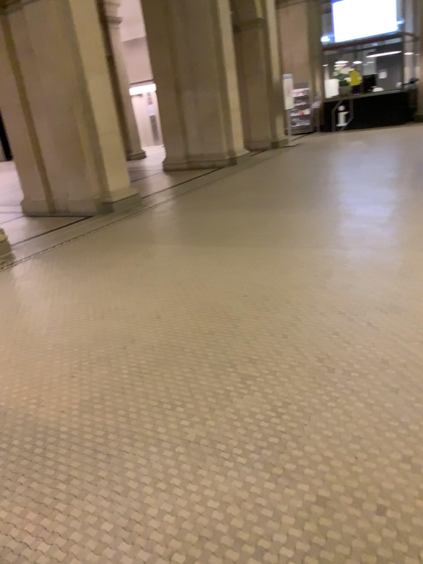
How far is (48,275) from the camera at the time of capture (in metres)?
4.57

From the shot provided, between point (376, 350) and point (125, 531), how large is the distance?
1.56 meters

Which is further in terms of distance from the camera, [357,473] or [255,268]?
[255,268]

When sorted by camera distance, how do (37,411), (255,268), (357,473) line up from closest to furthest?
(357,473) → (37,411) → (255,268)

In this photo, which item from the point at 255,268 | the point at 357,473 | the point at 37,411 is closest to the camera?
the point at 357,473

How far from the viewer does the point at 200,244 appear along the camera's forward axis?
15.7 feet

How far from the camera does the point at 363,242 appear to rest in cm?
421

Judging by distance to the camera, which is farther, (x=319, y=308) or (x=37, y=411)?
(x=319, y=308)

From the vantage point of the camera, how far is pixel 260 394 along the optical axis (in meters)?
2.29

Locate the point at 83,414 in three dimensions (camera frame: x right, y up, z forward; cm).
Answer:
(-64, -69, 233)

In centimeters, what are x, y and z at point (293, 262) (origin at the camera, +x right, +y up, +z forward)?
(71, 12, 398)

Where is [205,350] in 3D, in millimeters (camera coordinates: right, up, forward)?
(-33, -445, 2773)

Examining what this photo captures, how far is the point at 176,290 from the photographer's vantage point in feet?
12.2

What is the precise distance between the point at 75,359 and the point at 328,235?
274 centimetres

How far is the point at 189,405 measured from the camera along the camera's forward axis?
2.28 m

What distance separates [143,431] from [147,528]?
54 centimetres

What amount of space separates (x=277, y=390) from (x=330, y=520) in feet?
2.57

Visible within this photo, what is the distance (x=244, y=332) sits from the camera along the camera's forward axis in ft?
9.55

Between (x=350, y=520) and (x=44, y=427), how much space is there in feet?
4.83

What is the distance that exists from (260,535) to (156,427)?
0.75 metres

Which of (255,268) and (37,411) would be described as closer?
(37,411)

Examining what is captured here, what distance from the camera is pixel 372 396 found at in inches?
84.6

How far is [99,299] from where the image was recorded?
12.4 feet
